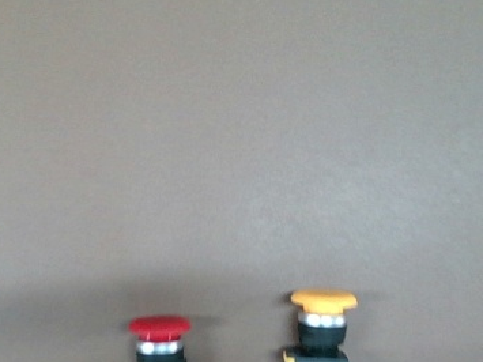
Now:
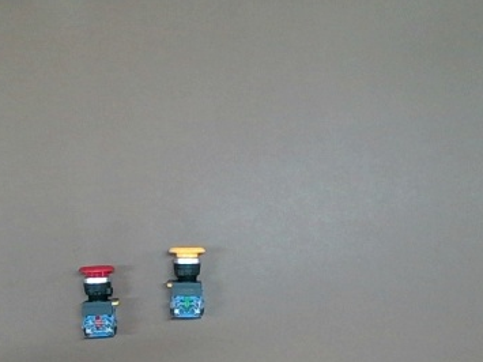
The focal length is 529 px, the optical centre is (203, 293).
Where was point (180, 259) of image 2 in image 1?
[310, 315]
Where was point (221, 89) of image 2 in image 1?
[396, 2]
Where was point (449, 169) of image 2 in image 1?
out of view
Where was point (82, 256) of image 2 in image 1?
[134, 298]
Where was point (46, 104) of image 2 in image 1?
[81, 29]
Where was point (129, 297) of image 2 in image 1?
out of view
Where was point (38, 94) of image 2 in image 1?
[67, 12]
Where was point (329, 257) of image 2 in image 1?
out of view
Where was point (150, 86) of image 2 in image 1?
out of view
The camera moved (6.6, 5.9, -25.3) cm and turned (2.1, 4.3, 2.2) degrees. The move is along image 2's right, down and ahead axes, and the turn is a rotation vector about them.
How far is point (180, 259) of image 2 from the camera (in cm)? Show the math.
Same point in image 1: (310, 315)
Lens distortion: small
Corrected for the turn = (310, 315) rotated by (-2.1, -4.3, -2.2) degrees = (271, 331)
Parallax in x = 271 − 180 = 91 px
Pixels from centre = 271 − 203 = 68 px
Depth = (focal length × move right − pixels from centre × move ahead) / parallax = (529 × 6.6 − 68 × (-25.3)) / 91 = (3491.4 − (-1720.4)) / 91 = 5211.8 / 91 = 57.3 cm
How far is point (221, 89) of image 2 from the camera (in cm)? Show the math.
Same point in image 1: (396, 2)
Lens distortion: small
Corrected for the turn = (396, 2) rotated by (-2.1, -4.3, -2.2) degrees = (339, 27)
Parallax in x = 339 − 221 = 118 px
Pixels from centre = 339 − 203 = 136 px
Depth = (focal length × move right − pixels from centre × move ahead) / parallax = (529 × 6.6 − 136 × (-25.3)) / 118 = (3491.4 − (-3440.8)) / 118 = 6932.2 / 118 = 58.7 cm
